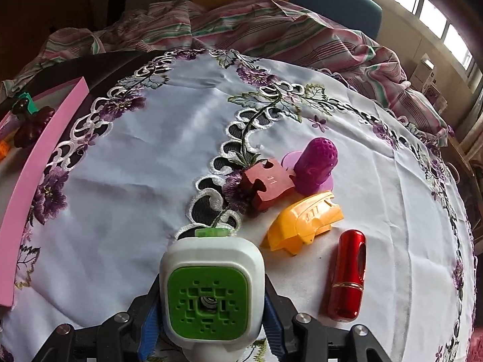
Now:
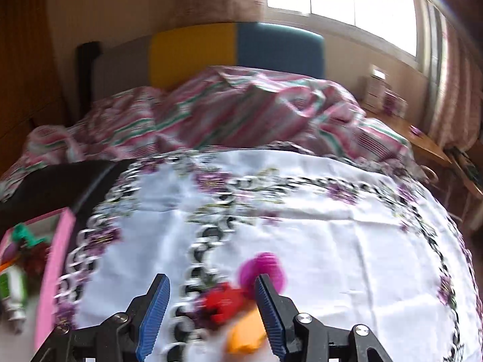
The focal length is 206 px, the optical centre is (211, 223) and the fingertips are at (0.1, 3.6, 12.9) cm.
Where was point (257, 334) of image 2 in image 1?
[305, 226]
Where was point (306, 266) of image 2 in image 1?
[351, 180]
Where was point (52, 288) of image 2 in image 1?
[46, 154]
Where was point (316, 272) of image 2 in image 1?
[361, 189]
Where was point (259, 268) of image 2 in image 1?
[309, 155]
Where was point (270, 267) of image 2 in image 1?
[326, 152]
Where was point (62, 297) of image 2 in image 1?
[55, 164]
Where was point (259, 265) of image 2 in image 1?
[311, 150]
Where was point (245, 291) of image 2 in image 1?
[292, 175]
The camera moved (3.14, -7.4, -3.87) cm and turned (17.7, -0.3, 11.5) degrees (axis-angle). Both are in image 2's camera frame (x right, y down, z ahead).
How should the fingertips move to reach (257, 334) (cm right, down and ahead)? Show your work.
In image 1: (305, 226)
Lens distortion: too large to triangulate
Depth by eye ≈ 16.5 cm
Right of the camera ≈ 4.2 cm
Down from the camera ≈ 10.1 cm
From the fingertips = (right, down, depth) - fingertips = (4.2, 10.1, 16.5) - (0.1, 3.6, 12.9) = (4.1, 6.5, 3.6) cm
Would closing now pinch that exact spot? no
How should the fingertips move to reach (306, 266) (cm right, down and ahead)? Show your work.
In image 1: (351, 180)
Lens distortion: too large to triangulate
Depth by eye ≈ 23.3 cm
Right of the camera ≈ 11.7 cm
Down from the camera ≈ 5.4 cm
From the fingertips = (right, down, depth) - fingertips = (11.7, 5.4, 23.3) - (0.1, 3.6, 12.9) = (11.6, 1.8, 10.4) cm
Would closing now pinch that exact spot? no
